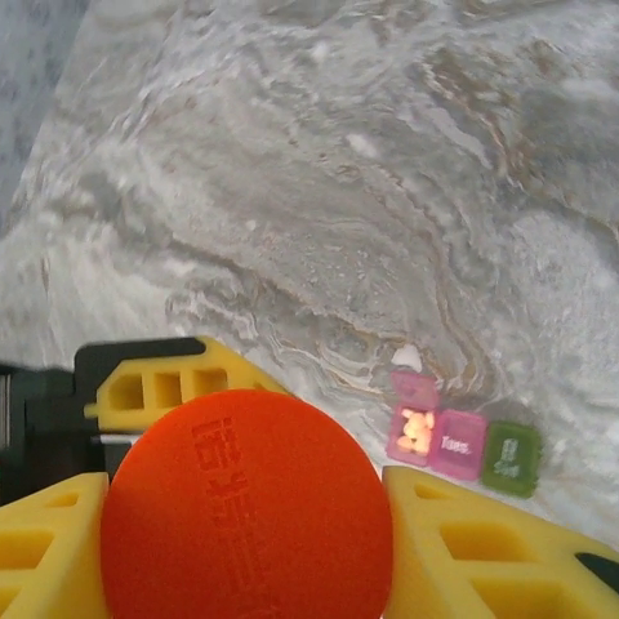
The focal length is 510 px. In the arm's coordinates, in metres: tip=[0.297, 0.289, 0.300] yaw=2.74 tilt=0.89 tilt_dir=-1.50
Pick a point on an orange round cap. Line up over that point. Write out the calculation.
Orange round cap: at (245, 512)
Spot straight below the gripper: (243, 500)
Offset right in the picture ≈ 0.007 m
Offset up in the picture ≈ -0.001 m
Picture right, in the arm's axes = (cos(yaw), sin(yaw)) = (cos(2.74), sin(2.74)) = (-0.920, 0.391)
Picture up, in the arm's axes = (-sin(yaw), cos(yaw)) = (-0.391, -0.920)
Move = offset right · picture right + offset up · picture up = 0.007 · (-0.920, 0.391) + (-0.001) · (-0.391, -0.920) = (-0.006, 0.004) m
New position = tip + move = (0.297, 0.289) + (-0.006, 0.004) = (0.291, 0.293) m
Length of the move = √((-0.006)² + 0.004²) = 0.007 m
Lined up before moving (within 0.02 m)? 0.007 < 0.02, so yes
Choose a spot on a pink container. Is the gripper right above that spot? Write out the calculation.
Pink container: at (458, 444)
Spot straight below the gripper: (243, 500)
Offset right in the picture ≈ 0.007 m
Offset up in the picture ≈ 0.020 m
Picture right, in the arm's axes = (cos(yaw), sin(yaw)) = (cos(2.74), sin(2.74)) = (-0.920, 0.391)
Picture up, in the arm's axes = (-sin(yaw), cos(yaw)) = (-0.391, -0.920)
Move = offset right · picture right + offset up · picture up = 0.007 · (-0.920, 0.391) + 0.020 · (-0.391, -0.920) = (-0.014, -0.016) m
New position = tip + move = (0.297, 0.289) + (-0.014, -0.016) = (0.283, 0.273) m
Length of the move = √((-0.014)² + (-0.016)²) = 0.021 m
Lined up (within 0.02 m)? 0.021 ≥ 0.02, so no
